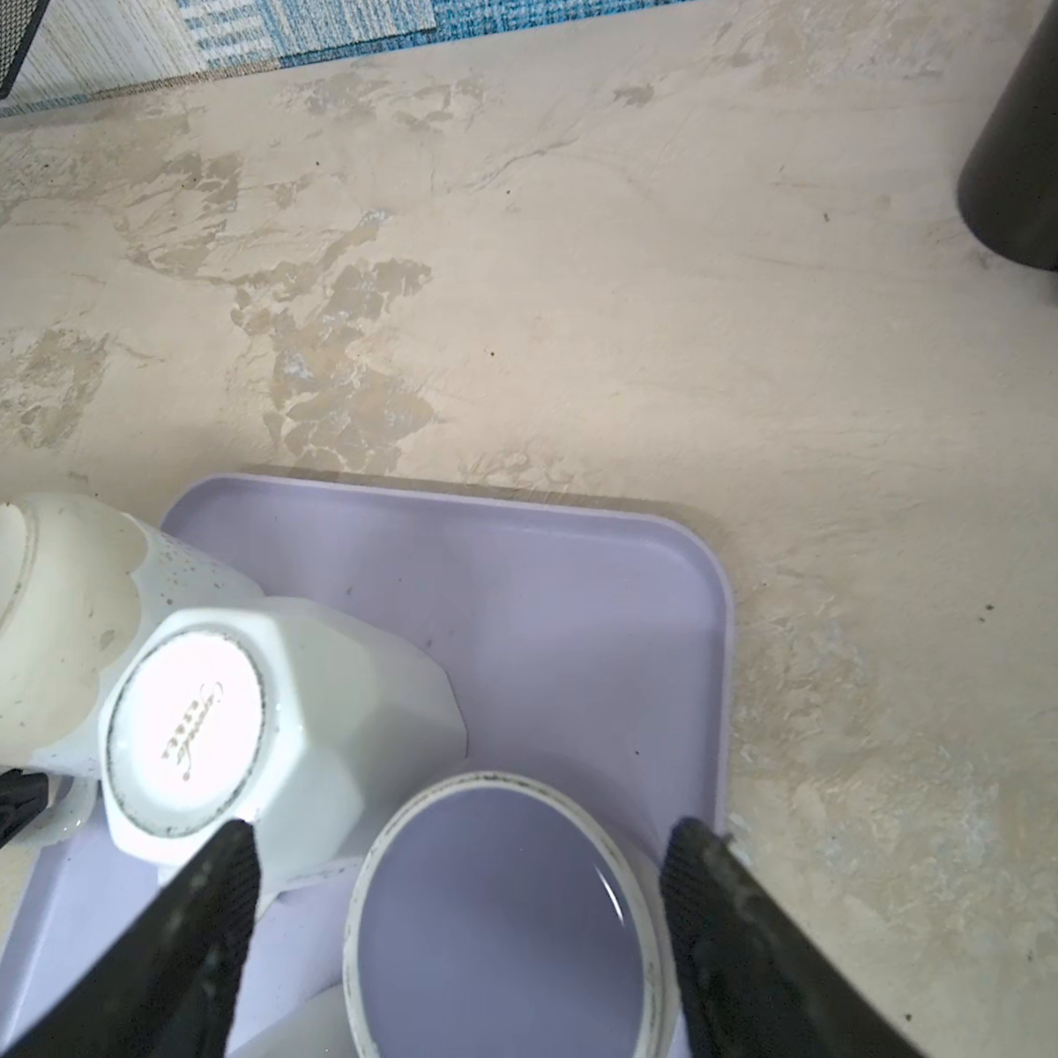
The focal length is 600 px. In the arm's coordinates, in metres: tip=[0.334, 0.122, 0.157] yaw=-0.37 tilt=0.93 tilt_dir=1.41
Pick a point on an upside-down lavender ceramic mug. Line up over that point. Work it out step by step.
Upside-down lavender ceramic mug: at (504, 915)
Going straight down, the gripper lands at: (517, 846)
Error right in the picture ≈ -0.004 m
Error up in the picture ≈ -0.014 m
Picture right, in the arm's axes = (cos(yaw), sin(yaw)) = (cos(-0.37), sin(-0.37)) = (0.932, -0.362)
Picture up, in the arm's axes = (-sin(yaw), cos(yaw)) = (0.362, 0.932)
Move = error right · picture right + error up · picture up = -0.004 · (0.932, -0.362) + (-0.014) · (0.362, 0.932) = (-0.009, -0.012) m
Goal = tip + move = (0.334, 0.122) + (-0.009, -0.012) = (0.325, 0.110) m
Distance to move = √((-0.009)² + (-0.012)²) = 0.015 m
Lined up already (within 0.02 m)? 0.015 < 0.02, so yes
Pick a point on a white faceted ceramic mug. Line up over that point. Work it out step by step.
White faceted ceramic mug: at (266, 733)
Going straight down, the gripper lands at: (517, 846)
Error right in the picture ≈ -0.054 m
Error up in the picture ≈ 0.023 m
Picture right, in the arm's axes = (cos(yaw), sin(yaw)) = (cos(-0.37), sin(-0.37)) = (0.932, -0.362)
Picture up, in the arm's axes = (-sin(yaw), cos(yaw)) = (0.362, 0.932)
Move = error right · picture right + error up · picture up = -0.054 · (0.932, -0.362) + 0.023 · (0.362, 0.932) = (-0.042, 0.041) m
Goal = tip + move = (0.334, 0.122) + (-0.042, 0.041) = (0.292, 0.163) m
Distance to move = √((-0.042)² + 0.041²) = 0.059 m
Lined up already (within 0.02 m)? 0.059 ≥ 0.02, so no
